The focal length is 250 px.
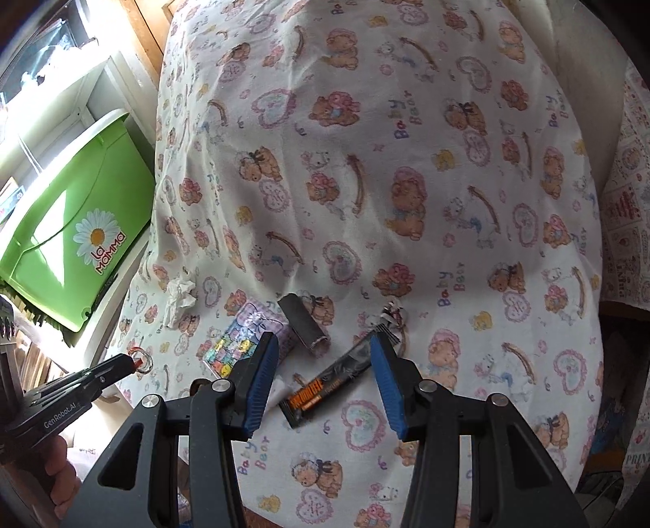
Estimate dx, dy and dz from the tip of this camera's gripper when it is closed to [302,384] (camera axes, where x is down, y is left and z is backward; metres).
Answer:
(0.048, 0.018, -0.049)

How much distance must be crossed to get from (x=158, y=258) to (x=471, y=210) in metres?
0.351

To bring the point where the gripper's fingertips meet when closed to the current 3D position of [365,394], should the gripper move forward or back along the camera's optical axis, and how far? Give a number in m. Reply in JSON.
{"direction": "forward", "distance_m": 0.024}

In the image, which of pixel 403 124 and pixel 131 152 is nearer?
pixel 403 124

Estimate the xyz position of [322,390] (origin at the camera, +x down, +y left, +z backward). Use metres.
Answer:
(0.081, 0.002, -0.160)

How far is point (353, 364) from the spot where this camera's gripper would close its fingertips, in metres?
0.043

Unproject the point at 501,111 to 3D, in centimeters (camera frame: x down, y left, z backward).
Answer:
(-13.5, -14.7, -13.4)

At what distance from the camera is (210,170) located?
0.615 feet

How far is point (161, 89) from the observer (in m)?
0.264

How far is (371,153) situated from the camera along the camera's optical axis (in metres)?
0.142

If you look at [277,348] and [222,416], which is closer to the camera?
[222,416]

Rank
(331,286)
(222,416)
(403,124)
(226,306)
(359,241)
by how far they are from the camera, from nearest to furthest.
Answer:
(222,416) < (403,124) < (359,241) < (331,286) < (226,306)

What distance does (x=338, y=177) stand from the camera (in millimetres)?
154

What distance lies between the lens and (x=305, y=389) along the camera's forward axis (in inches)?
6.49

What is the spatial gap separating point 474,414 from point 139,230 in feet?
2.022

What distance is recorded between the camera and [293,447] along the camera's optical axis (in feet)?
0.485

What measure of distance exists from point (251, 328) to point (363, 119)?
17.3 cm

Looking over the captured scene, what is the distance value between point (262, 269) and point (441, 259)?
151 millimetres

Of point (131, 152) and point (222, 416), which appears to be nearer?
point (222, 416)

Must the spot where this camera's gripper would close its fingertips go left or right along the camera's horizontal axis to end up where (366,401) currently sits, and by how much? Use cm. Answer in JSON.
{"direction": "right", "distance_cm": 2.7}

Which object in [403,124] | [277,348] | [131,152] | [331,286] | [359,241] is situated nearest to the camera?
[277,348]

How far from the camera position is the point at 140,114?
33.9cm

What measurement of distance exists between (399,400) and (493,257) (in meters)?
0.146

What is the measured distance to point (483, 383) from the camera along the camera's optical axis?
0.435 ft

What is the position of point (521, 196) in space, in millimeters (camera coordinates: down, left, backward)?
(-64, -162, -151)

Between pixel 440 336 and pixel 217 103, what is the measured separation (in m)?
0.253

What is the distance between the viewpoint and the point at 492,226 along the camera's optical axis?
0.149 m
